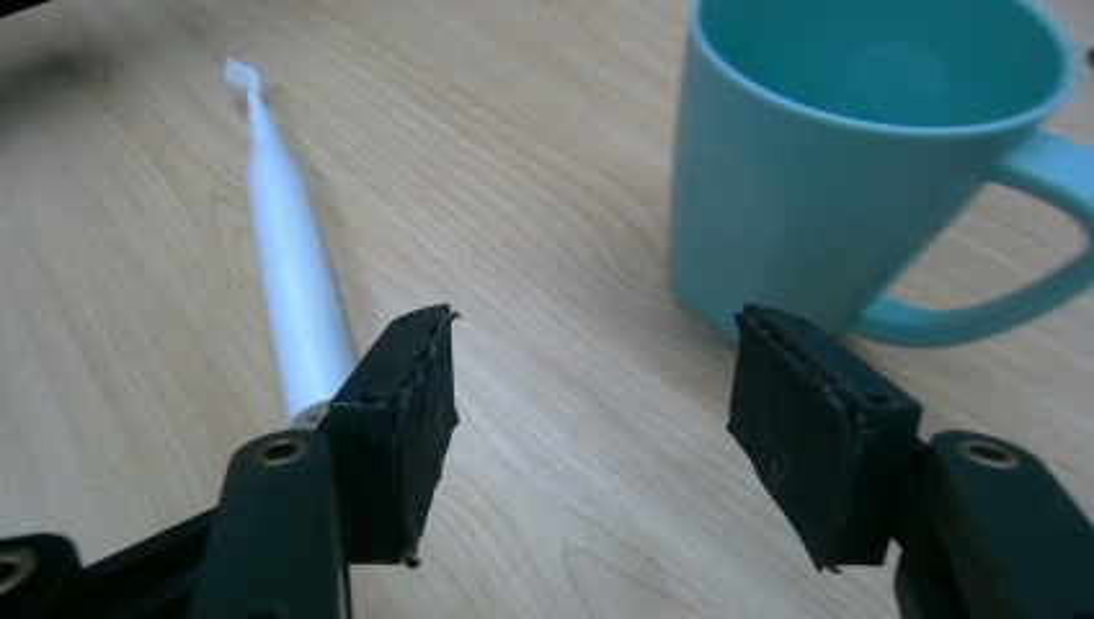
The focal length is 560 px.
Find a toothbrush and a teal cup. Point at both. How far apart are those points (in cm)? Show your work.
Toothbrush: pixel (313, 349), depth: about 18.7 cm
Teal cup: pixel (868, 104), depth: about 18.5 cm
Offset across the image: about 20.2 cm
Depth offset = 18.7 - 18.5 = 0.2 cm
Total distance = sqrt(offset across the image^2 + depth offset^2) = sqrt(20.2^2 + 0.2^2) = 20.2 cm
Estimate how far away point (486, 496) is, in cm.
17.5
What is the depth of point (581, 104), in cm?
29.2
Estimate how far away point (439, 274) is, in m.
0.23
